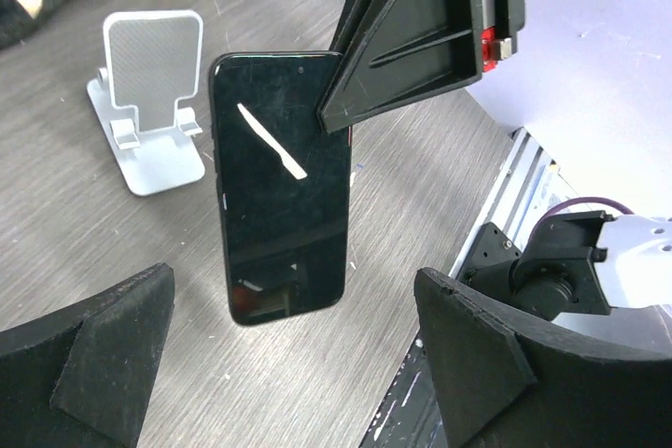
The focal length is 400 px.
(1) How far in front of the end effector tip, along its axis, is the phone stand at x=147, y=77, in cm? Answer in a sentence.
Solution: The phone stand at x=147, y=77 lies ahead of the gripper tips, along the gripper axis, by 17.8 cm.
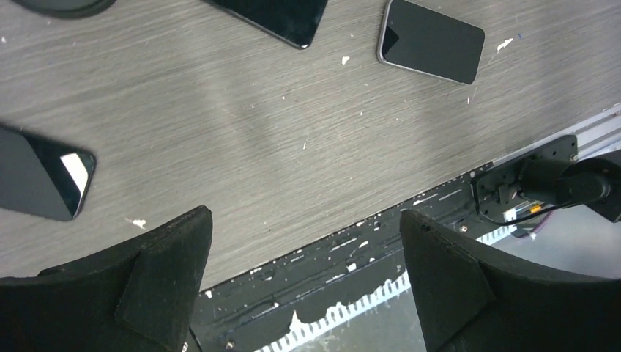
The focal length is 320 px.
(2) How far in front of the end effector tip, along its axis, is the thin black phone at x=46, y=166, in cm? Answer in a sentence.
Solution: The thin black phone at x=46, y=166 lies ahead of the gripper tips, along the gripper axis, by 10.7 cm.
